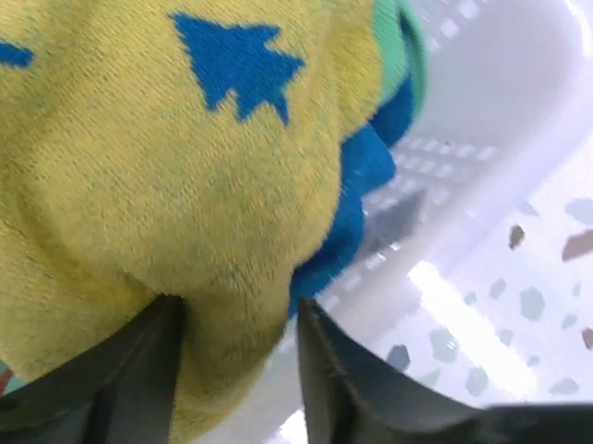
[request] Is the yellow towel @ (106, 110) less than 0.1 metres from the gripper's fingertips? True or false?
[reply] true
